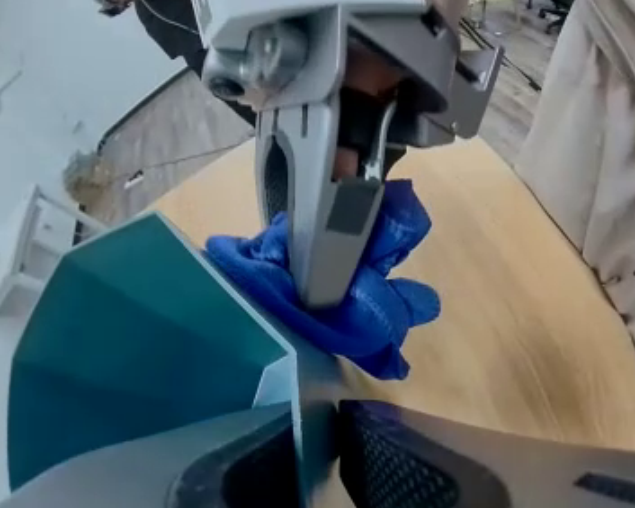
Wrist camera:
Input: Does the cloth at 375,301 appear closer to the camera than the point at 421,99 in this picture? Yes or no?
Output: no
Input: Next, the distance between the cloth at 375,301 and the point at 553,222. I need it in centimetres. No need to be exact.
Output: Close to 39 centimetres.
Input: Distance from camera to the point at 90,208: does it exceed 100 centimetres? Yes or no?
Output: yes
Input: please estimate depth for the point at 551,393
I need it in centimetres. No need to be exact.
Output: The camera is 25 centimetres from the point at 551,393.
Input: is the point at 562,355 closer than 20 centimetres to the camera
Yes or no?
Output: no
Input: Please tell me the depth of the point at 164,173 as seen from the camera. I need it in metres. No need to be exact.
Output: Roughly 2.16 metres from the viewpoint.
